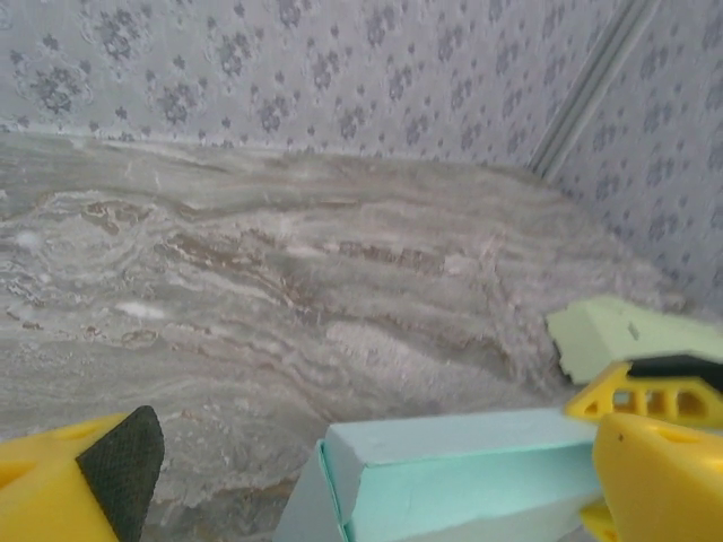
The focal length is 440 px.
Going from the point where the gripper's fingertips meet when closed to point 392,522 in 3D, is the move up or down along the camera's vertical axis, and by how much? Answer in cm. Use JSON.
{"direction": "down", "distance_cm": 5.2}

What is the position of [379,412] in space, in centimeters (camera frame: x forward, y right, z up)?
(31.1, 0.8, -9.9)

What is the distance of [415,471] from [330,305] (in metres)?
0.237

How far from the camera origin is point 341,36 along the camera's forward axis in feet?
1.786

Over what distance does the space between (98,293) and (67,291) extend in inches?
0.77

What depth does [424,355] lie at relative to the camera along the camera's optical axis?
36.9 centimetres

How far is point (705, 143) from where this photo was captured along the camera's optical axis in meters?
0.635

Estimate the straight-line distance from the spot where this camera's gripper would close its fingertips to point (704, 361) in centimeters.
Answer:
15.6

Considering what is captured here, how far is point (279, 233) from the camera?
1.434 ft

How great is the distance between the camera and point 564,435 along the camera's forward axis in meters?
0.185

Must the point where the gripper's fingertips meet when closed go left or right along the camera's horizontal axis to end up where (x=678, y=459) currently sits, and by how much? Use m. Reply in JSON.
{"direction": "right", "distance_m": 0.047}

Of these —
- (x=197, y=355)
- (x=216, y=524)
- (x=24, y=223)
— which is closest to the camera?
(x=216, y=524)

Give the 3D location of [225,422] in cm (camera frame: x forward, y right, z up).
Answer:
(27.1, -8.7, -9.3)

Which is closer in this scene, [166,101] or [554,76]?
[166,101]

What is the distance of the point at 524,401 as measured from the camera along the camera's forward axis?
1.186 ft

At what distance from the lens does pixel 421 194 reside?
59.9 centimetres

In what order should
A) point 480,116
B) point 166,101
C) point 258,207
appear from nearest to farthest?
1. point 258,207
2. point 166,101
3. point 480,116

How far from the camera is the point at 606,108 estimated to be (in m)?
0.762

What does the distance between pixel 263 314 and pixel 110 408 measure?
0.124m

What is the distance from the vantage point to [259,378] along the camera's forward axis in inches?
11.93

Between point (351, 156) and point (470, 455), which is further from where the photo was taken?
point (351, 156)

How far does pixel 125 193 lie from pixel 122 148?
3.38 inches

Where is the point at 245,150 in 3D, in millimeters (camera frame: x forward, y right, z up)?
(543, -149, 149)

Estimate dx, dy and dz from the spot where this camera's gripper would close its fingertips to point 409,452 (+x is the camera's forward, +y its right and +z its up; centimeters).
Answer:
(6.0, 1.3, -2.7)

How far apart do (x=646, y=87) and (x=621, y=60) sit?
0.067 meters

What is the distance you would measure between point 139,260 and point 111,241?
32 millimetres

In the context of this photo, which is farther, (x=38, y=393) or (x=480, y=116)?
(x=480, y=116)
